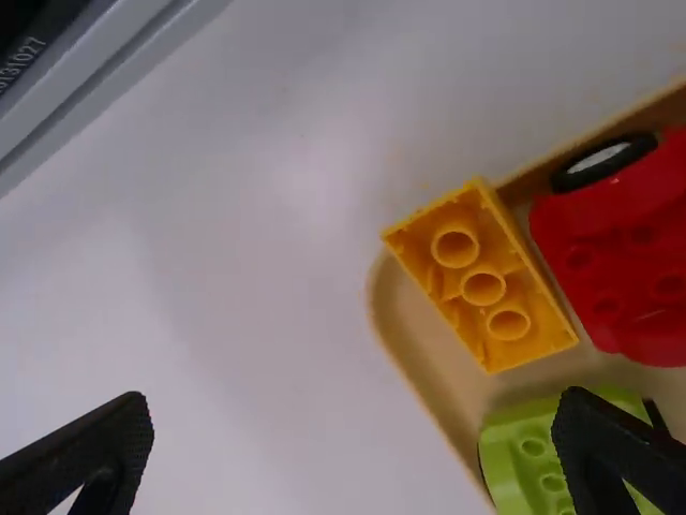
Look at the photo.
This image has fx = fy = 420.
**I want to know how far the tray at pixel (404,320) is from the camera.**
16.1 centimetres

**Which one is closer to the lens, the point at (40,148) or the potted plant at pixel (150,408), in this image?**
Potted plant not found

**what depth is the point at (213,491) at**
25.0 centimetres

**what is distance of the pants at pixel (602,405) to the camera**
Not in view

